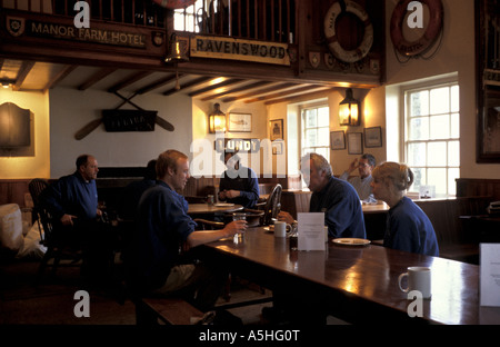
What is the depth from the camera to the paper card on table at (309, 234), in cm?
247.3
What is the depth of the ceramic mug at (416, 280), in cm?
155.6
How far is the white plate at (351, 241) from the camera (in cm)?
267.4
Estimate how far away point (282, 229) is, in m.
2.94
